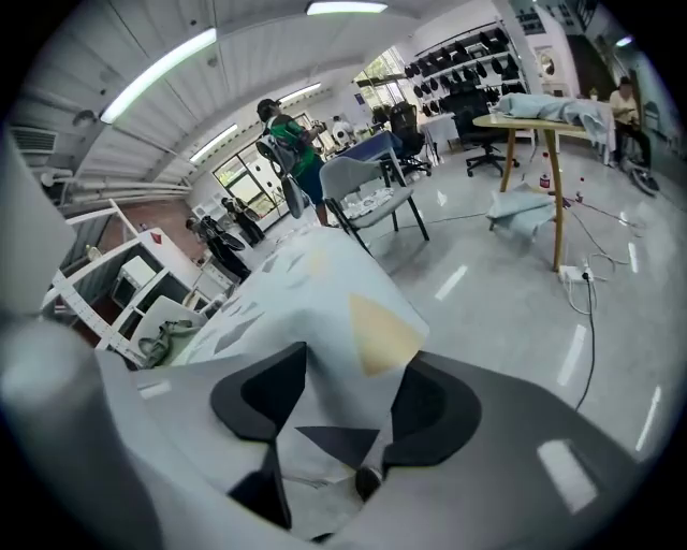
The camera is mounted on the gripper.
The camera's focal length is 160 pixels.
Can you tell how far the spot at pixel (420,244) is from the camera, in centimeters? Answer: 117.4 cm
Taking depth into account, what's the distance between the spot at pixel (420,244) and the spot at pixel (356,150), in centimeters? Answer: 121.5 cm
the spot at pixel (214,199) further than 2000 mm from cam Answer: Yes
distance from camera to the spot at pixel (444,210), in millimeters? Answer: 1290 mm
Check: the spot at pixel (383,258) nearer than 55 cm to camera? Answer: No
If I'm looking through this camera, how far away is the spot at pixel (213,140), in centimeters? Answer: 229.2 cm
